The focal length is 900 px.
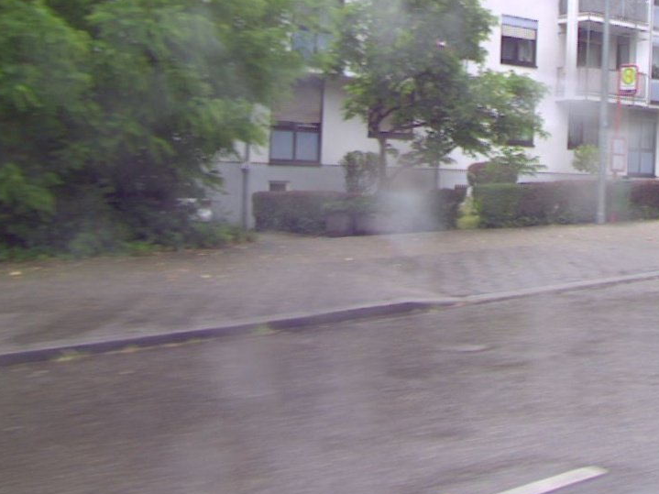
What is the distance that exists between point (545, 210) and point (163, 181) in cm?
851

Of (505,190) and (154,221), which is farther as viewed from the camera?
(505,190)

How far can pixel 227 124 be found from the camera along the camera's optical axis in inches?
497

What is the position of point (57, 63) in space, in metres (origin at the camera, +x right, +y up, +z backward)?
(-3.49, 2.28, -11.74)

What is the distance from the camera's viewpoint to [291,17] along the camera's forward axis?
12557 mm

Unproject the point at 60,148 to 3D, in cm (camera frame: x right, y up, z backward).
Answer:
(-349, 126, -1204)

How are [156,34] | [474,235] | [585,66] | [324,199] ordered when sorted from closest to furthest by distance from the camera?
1. [156,34]
2. [474,235]
3. [324,199]
4. [585,66]

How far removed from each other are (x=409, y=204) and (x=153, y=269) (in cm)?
994

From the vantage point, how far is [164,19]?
11.4 metres

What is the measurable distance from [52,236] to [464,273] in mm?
5483

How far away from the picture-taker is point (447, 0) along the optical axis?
16881 millimetres

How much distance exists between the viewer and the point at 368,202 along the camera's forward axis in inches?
710

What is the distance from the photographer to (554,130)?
3202cm

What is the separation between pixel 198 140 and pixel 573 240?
20.1 feet

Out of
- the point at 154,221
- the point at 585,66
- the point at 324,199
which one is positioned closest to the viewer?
the point at 154,221

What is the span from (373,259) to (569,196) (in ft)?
28.8

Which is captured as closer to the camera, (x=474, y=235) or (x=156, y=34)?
(x=156, y=34)

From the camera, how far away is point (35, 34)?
10.4 m

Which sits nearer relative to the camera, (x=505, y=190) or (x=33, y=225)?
(x=33, y=225)

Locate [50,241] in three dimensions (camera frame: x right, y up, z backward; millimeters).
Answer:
(-3577, 96, -12030)

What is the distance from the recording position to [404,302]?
362 inches

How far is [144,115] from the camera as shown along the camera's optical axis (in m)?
12.3

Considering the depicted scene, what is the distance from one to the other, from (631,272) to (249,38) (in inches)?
234
